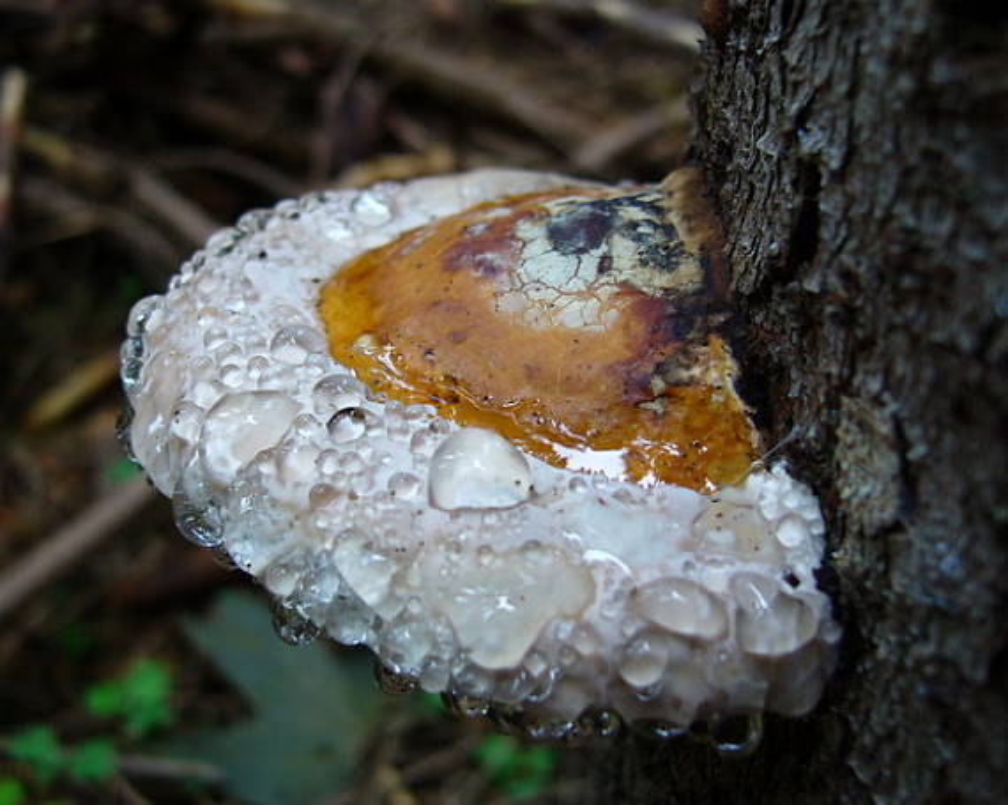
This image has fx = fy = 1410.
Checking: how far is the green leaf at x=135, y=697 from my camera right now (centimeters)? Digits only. 33.9
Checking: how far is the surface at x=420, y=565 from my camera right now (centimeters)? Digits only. 17.5
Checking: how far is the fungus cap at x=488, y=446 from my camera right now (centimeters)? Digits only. 18.3
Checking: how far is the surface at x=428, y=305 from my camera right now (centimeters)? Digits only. 19.8
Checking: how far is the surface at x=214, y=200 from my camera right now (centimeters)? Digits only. 46.8
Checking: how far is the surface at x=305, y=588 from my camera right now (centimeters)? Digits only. 17.8
